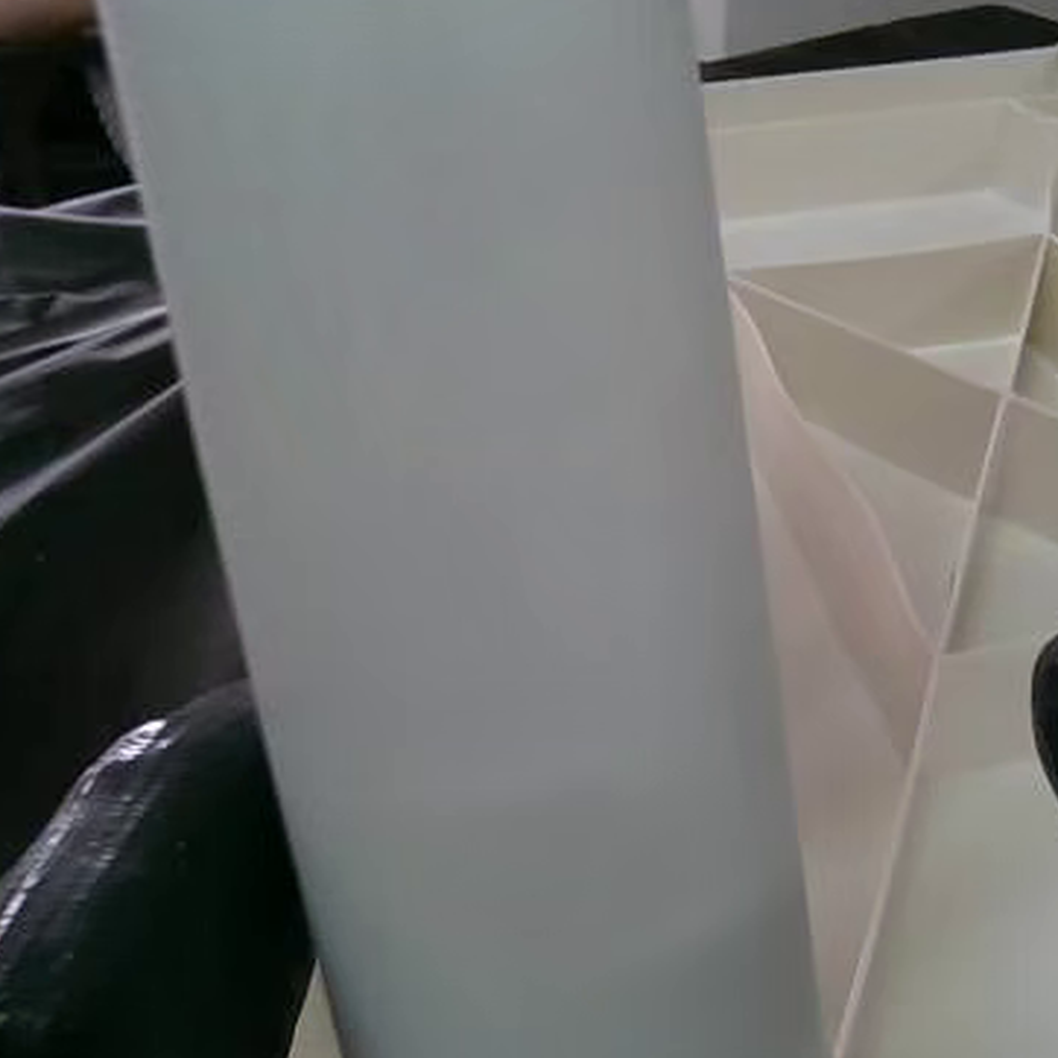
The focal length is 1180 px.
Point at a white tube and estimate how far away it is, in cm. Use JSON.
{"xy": [419, 124], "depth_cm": 6.5}
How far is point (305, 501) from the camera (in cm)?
6.9
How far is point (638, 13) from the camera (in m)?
0.07
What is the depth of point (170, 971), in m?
0.07
